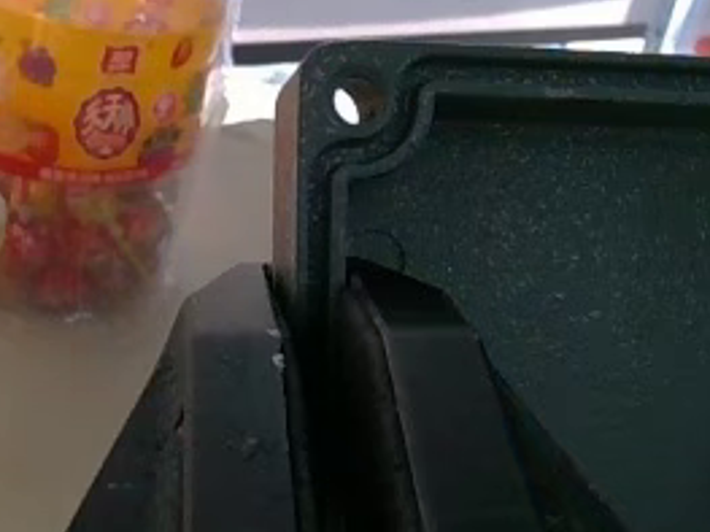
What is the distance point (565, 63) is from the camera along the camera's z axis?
10.1cm

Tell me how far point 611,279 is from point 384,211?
0.085ft

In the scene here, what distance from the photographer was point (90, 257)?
49.9 cm

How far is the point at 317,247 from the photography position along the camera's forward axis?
9.4cm

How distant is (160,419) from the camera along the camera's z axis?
74mm

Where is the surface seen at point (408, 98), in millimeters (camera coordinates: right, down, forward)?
(5, -15, 98)

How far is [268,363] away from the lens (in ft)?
0.246

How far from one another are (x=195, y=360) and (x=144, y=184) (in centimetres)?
44.1

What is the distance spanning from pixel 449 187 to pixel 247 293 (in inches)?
1.05

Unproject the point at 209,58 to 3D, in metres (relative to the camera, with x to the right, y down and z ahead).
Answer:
(-0.070, -0.101, 0.505)

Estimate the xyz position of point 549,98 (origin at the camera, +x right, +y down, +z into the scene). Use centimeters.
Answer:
(1.8, -1.6, 10.1)

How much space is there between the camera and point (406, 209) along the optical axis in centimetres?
10.6

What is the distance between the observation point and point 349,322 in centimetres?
8.6

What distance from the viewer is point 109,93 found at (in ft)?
1.511

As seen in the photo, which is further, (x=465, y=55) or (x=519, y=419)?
(x=465, y=55)

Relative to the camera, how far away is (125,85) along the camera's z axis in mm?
464

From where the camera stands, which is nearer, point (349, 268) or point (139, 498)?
point (139, 498)
